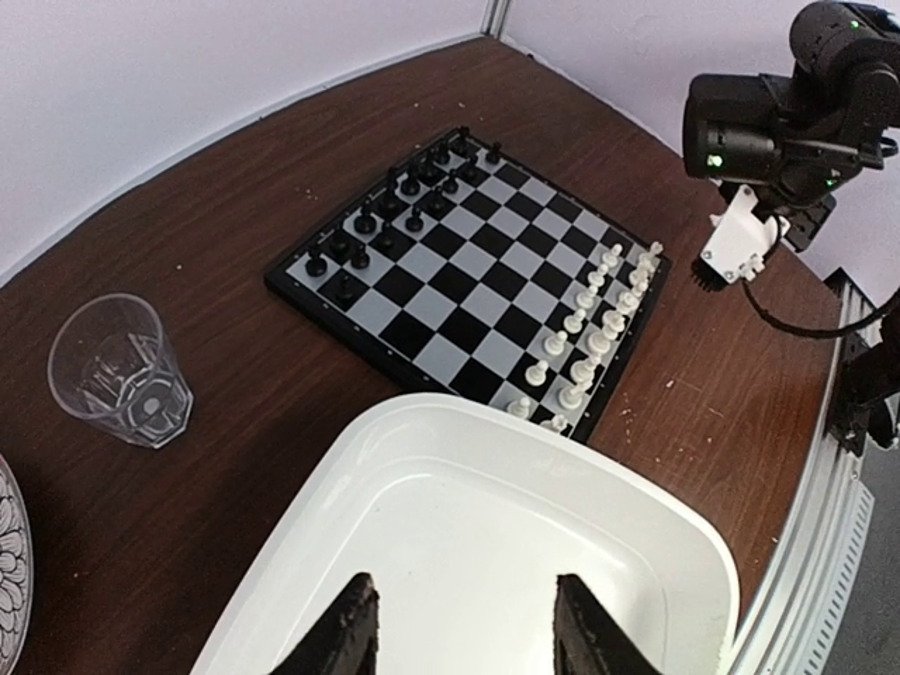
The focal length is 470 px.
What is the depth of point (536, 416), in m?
0.344
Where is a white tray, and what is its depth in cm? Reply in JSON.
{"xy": [447, 498], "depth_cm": 31.3}
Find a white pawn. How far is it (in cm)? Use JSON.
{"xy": [536, 373], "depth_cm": 34.6}
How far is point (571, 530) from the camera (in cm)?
31.6
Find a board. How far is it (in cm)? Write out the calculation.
Location: (457, 298)
Edges: (353, 200), (620, 378)
Apparent size = √((620 - 353)² + (378 - 200)²) = 321 px
True size ≈ 28.0 cm
Distance = focal length × true size / apparent size = 470 × 28.0 / 321 = 41.0 cm
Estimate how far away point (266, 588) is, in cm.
20.8
